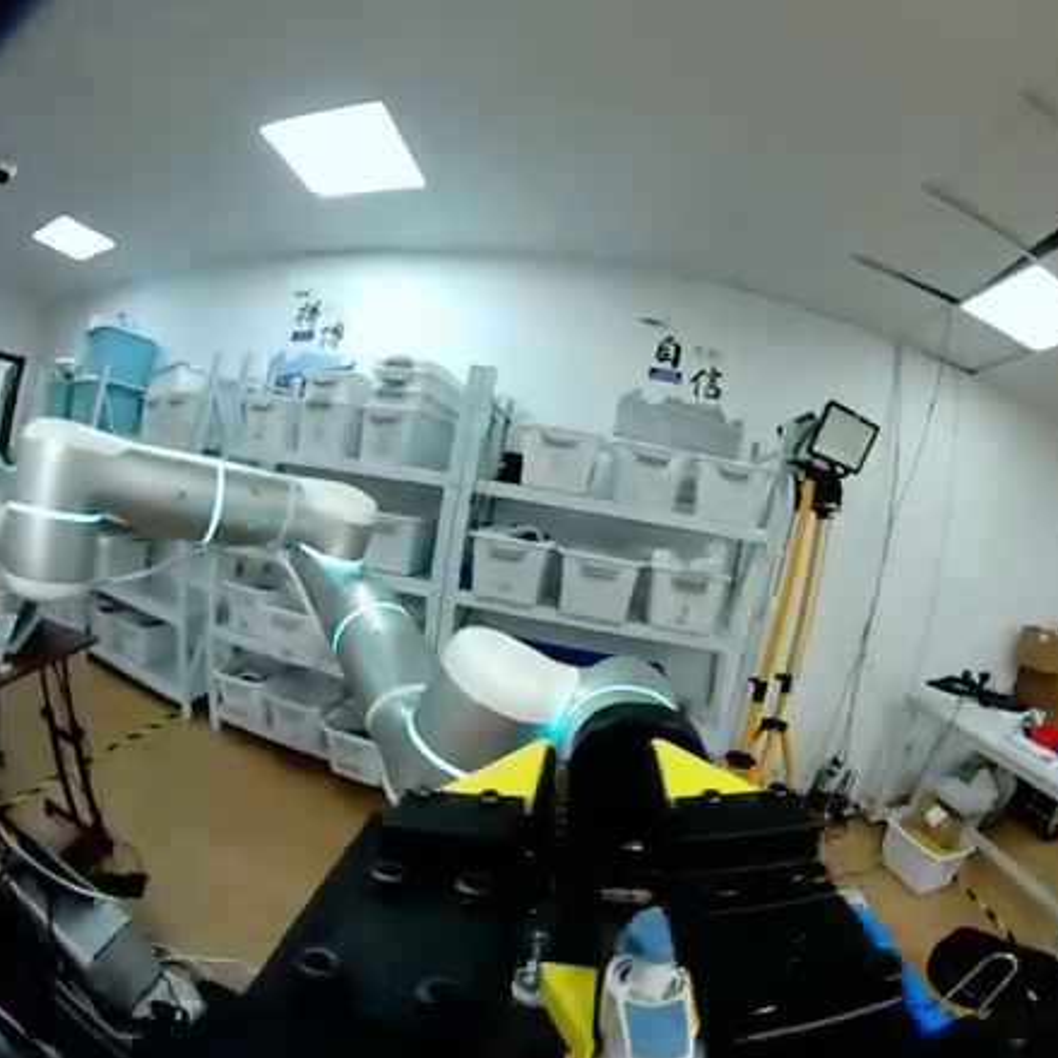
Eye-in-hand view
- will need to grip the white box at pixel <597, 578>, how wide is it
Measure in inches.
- around 10.1 inches
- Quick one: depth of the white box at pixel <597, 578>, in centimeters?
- around 174.3 centimeters
